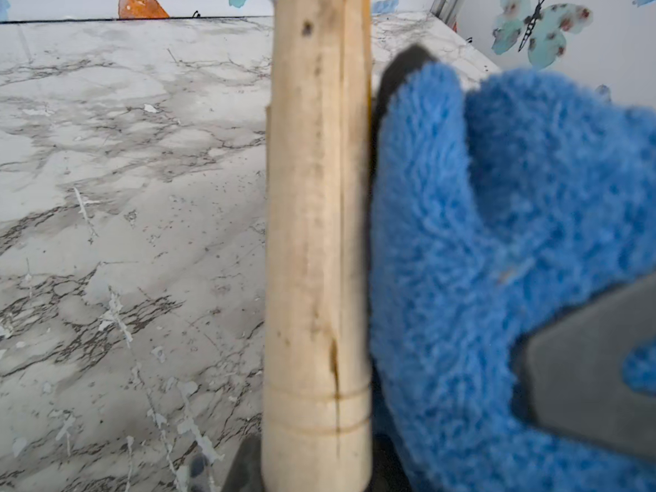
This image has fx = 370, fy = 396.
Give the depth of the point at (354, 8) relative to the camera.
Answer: 68 millimeters
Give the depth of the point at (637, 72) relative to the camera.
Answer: 520 millimeters
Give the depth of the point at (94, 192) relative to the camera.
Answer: 254 millimeters
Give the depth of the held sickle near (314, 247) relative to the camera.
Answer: 65 millimeters
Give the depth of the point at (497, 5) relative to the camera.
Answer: 616 millimeters
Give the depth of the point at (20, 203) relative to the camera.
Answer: 232 millimeters
